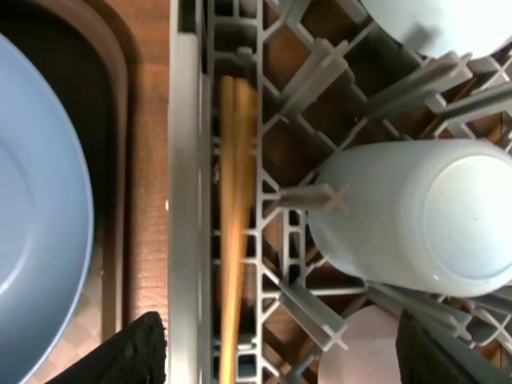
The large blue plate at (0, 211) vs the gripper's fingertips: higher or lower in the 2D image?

In the 2D image, the large blue plate at (0, 211) appears higher than the gripper's fingertips.

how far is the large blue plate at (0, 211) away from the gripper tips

Distance is 17.8 cm.

